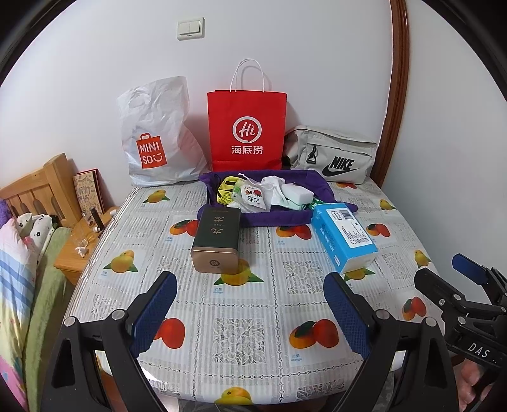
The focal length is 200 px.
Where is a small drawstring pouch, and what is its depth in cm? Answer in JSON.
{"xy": [251, 196], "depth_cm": 45.8}
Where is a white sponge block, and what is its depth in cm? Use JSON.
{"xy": [296, 193], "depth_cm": 47.5}
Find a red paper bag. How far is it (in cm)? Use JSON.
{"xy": [247, 126], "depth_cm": 52.5}
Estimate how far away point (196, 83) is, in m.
0.520
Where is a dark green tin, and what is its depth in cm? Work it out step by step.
Position in the image: (217, 241)
Opposite edges: (194, 237), (238, 241)
Apparent size = √((238 - 194)² + (241 - 237)²) = 44 px
Real size ≈ 7.8 cm
Distance from the camera = focal length · real size / apparent size = 200 · 7.8 / 44 = 35.5 cm
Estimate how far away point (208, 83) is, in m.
0.525
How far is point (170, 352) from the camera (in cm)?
22.8
